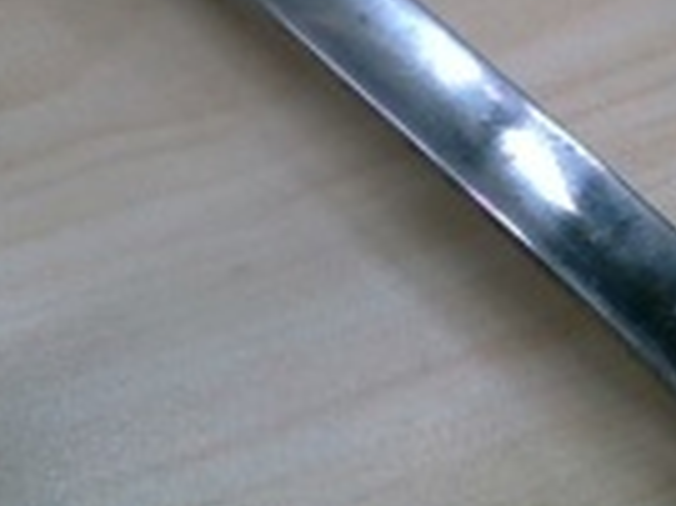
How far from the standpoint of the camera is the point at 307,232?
0.14 m

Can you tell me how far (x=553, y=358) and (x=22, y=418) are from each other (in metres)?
0.07

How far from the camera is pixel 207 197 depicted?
14.1 centimetres

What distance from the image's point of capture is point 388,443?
135 mm

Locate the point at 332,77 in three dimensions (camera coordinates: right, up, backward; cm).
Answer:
(-0.1, 2.3, -14.3)

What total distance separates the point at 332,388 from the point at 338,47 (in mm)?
44

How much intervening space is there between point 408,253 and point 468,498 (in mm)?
31

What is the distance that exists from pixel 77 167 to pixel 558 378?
0.07 meters

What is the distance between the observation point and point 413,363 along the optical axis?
139 millimetres

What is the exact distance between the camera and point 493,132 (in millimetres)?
141

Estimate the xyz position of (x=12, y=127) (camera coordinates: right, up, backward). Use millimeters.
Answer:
(-43, 16, -139)

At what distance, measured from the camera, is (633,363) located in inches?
5.76

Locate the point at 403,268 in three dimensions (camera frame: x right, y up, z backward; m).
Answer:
(0.008, -0.002, -0.144)

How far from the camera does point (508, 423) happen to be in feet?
0.46

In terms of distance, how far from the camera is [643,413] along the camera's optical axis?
0.472ft

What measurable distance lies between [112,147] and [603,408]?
0.07 metres

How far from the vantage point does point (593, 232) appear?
5.44 inches
